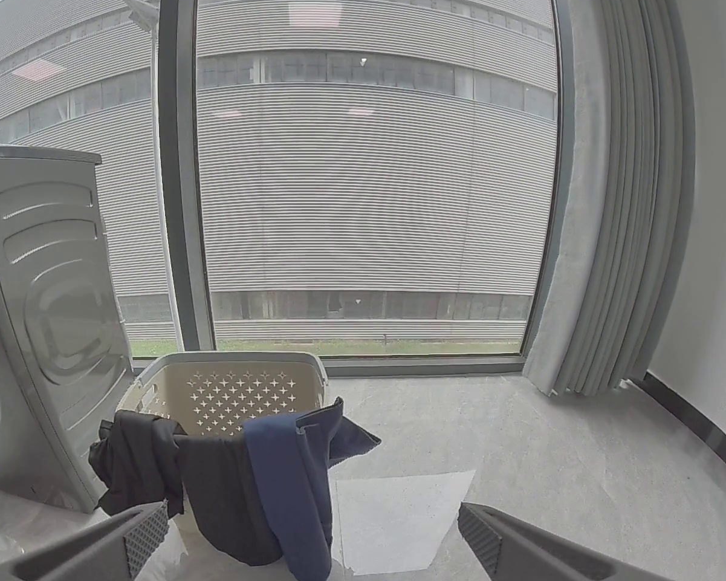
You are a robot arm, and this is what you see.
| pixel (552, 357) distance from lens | 115.5cm |
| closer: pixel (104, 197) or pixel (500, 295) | pixel (104, 197) |
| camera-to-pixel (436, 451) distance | 86.3cm |
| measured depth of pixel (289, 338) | 124.7cm |
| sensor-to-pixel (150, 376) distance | 54.0cm |
